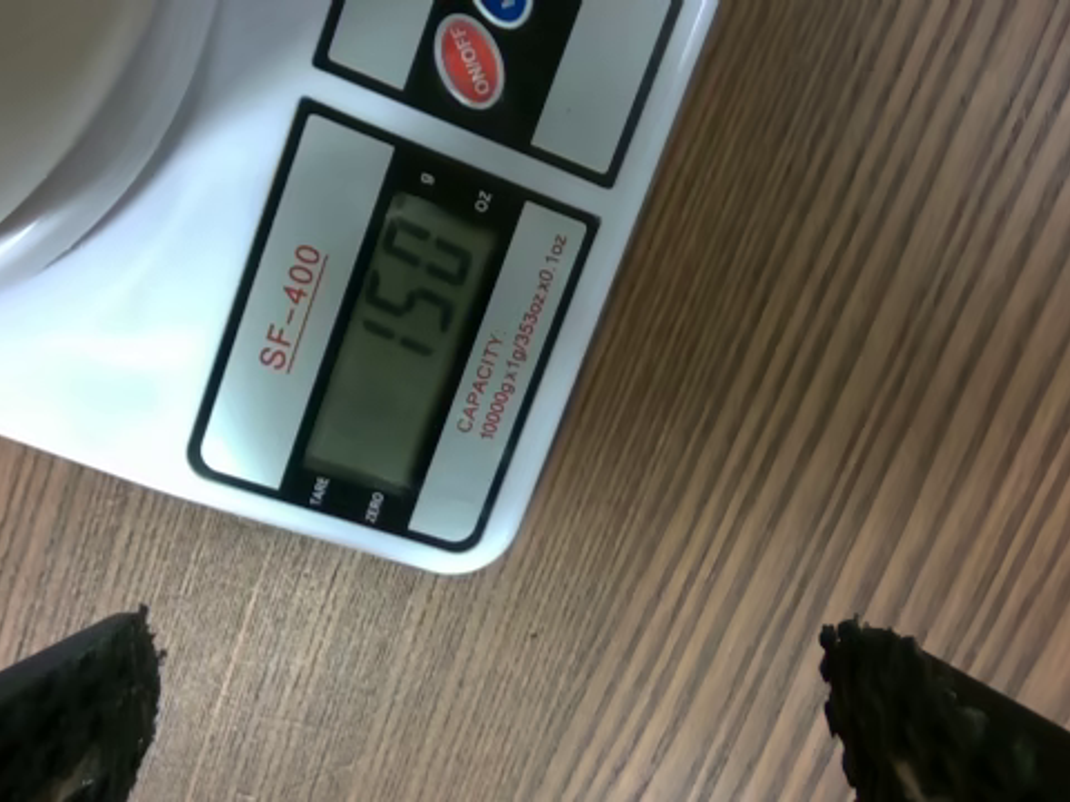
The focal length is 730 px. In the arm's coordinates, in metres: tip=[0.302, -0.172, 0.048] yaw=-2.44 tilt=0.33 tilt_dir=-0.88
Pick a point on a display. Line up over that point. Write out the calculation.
Display: at (426, 275)
Going straight down, the gripper lands at: (504, 549)
Gap right in the picture ≈ -0.014 m
Gap up in the picture ≈ 0.051 m
Picture right, in the arm's axes = (cos(yaw), sin(yaw)) = (cos(-2.44), sin(-2.44)) = (-0.764, -0.645)
Picture up, in the arm's axes = (-sin(yaw), cos(yaw)) = (0.645, -0.764)
Move = gap right × picture right + gap up × picture up = -0.014 × (-0.764, -0.645) + 0.051 × (0.645, -0.764) = (0.044, -0.030) m
New position = tip + move = (0.302, -0.172) + (0.044, -0.030) = (0.346, -0.202) m
Distance to move = √(0.044² + (-0.030)²) = 0.053 m
Lined up to begin with (within 0.02 m)? 0.053 ≥ 0.02, so no
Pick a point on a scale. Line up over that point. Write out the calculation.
Scale: at (293, 348)
Going straight down, the gripper lands at: (504, 549)
Gap right in the picture ≈ -0.037 m
Gap up in the picture ≈ 0.038 m
Picture right, in the arm's axes = (cos(yaw), sin(yaw)) = (cos(-2.44), sin(-2.44)) = (-0.764, -0.645)
Picture up, in the arm's axes = (-sin(yaw), cos(yaw)) = (0.645, -0.764)
Move = gap right × picture right + gap up × picture up = -0.037 × (-0.764, -0.645) + 0.038 × (0.645, -0.764) = (0.053, -0.005) m
New position = tip + move = (0.302, -0.172) + (0.053, -0.005) = (0.355, -0.177) m
Distance to move = √(0.053² + (-0.005)²) = 0.053 m
Lined up to begin with (within 0.02 m)? 0.053 ≥ 0.02, so no
